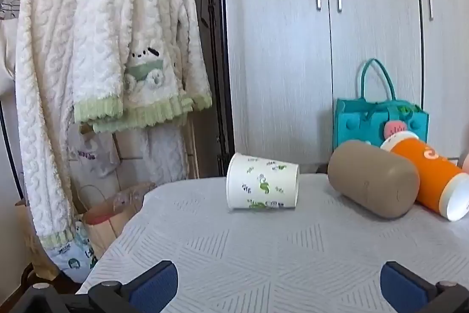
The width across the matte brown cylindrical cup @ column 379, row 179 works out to 7.1 centimetres.
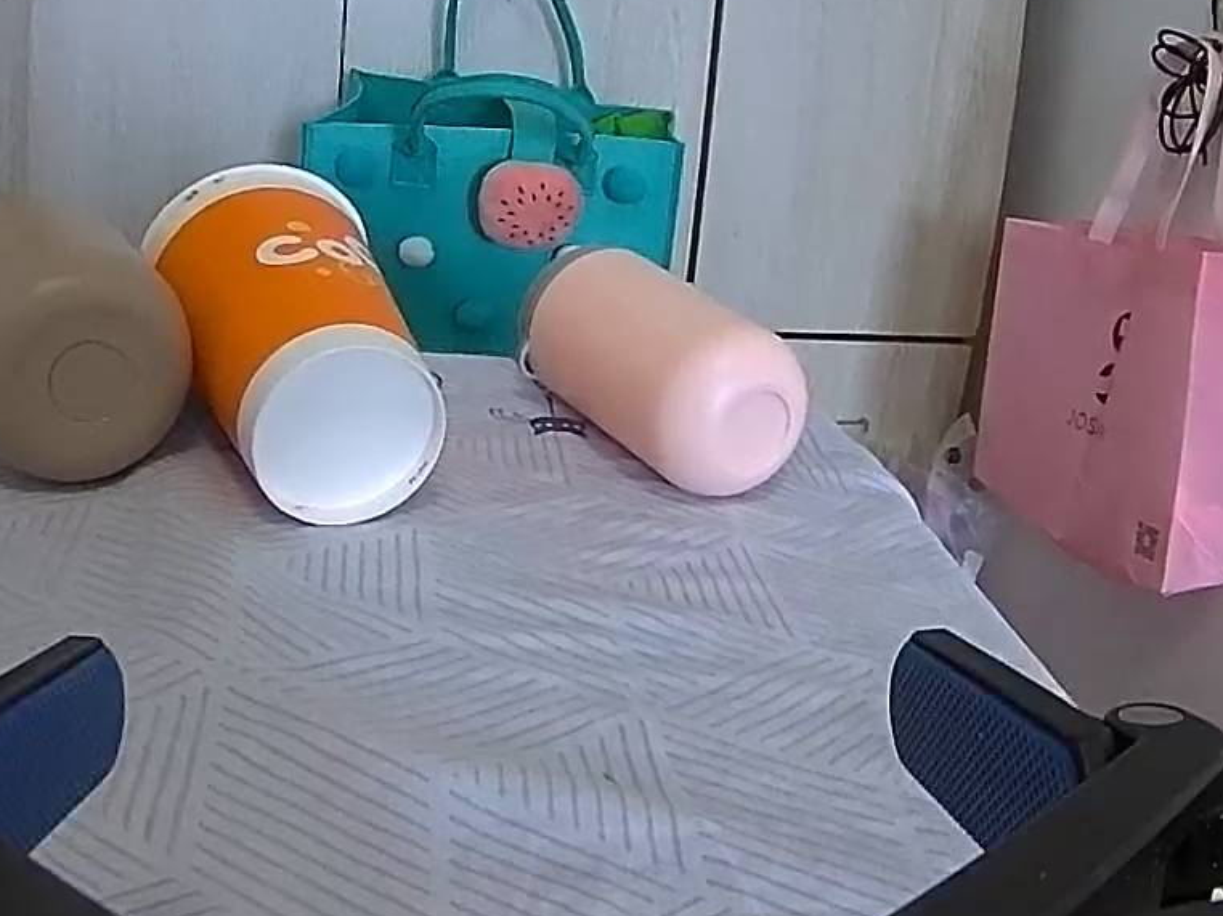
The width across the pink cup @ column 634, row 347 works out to 5.7 centimetres.
